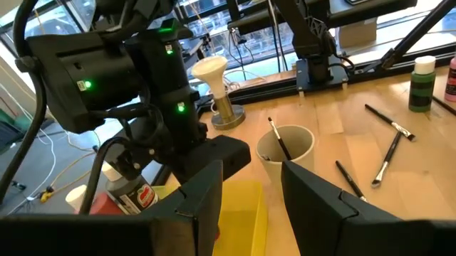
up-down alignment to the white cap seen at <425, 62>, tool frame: up 3.1 cm
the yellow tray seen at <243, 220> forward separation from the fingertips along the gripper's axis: 20.4 cm
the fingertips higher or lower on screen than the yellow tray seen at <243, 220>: higher
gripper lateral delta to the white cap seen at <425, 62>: right 32.2 cm
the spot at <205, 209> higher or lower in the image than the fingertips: lower
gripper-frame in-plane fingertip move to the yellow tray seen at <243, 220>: right 1.0 cm, down 21.0 cm
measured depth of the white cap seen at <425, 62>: 39.0 cm
